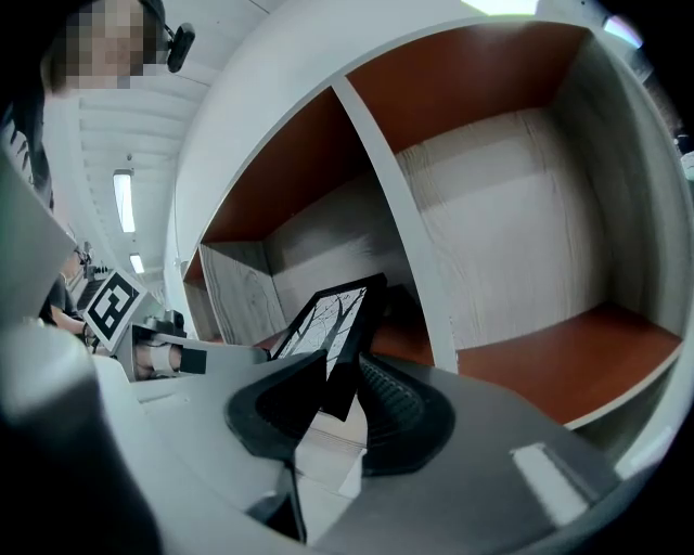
| sensor-to-surface at (238, 339) distance | 24cm |
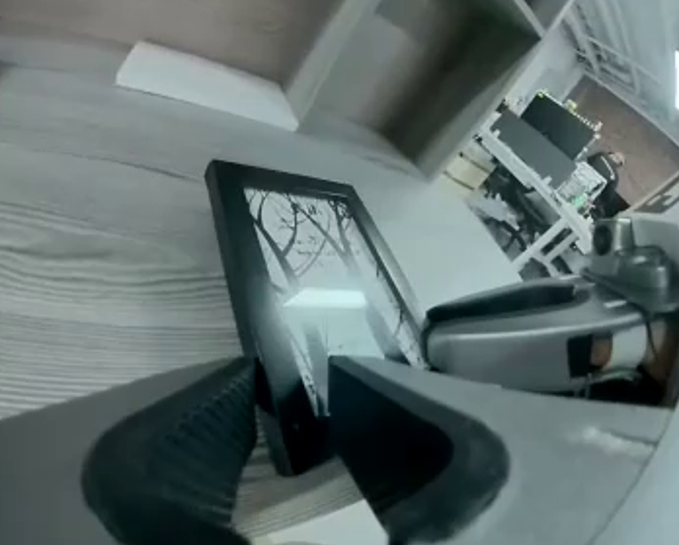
| sensor-to-surface at (285, 264) distance | 14cm |
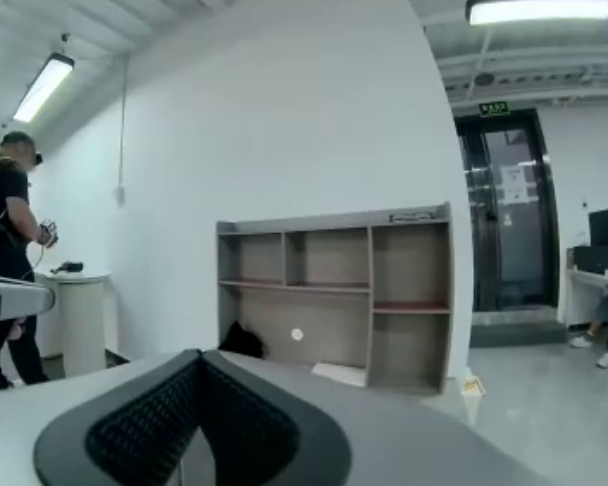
| sensor-to-surface at (104, 121) distance | 162cm |
